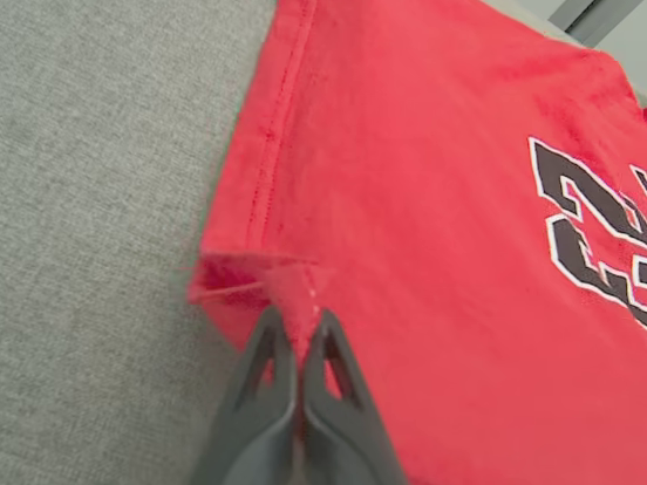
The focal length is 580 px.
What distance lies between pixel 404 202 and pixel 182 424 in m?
0.114

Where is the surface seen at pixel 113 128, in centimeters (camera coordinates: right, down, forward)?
(-6.8, -3.7, 18.6)

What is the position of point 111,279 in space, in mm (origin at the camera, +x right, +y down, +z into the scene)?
(-60, 10, 161)

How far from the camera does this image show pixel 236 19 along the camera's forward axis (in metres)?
0.243

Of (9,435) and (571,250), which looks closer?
(9,435)

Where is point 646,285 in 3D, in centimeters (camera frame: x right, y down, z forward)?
(14.9, 2.0, 27.3)

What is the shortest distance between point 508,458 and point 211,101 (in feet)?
0.525

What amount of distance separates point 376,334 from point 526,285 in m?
0.077

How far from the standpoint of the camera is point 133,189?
0.178 m

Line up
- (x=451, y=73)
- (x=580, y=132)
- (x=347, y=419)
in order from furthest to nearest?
(x=580, y=132), (x=451, y=73), (x=347, y=419)

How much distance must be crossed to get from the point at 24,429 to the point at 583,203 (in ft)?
0.838

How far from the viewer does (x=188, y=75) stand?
212 millimetres

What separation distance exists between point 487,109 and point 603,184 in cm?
7.5

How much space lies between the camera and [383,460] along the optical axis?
7.2 cm

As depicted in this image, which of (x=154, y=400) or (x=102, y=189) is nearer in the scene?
(x=154, y=400)

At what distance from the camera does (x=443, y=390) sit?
0.185m

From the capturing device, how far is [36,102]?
0.178m

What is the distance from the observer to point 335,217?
198 mm

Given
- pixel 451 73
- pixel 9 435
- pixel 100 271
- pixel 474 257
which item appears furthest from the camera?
pixel 451 73

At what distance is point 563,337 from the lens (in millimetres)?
221

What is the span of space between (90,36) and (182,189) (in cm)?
6.8

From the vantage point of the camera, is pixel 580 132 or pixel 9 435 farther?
pixel 580 132

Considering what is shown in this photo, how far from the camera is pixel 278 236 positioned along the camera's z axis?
18.4 cm
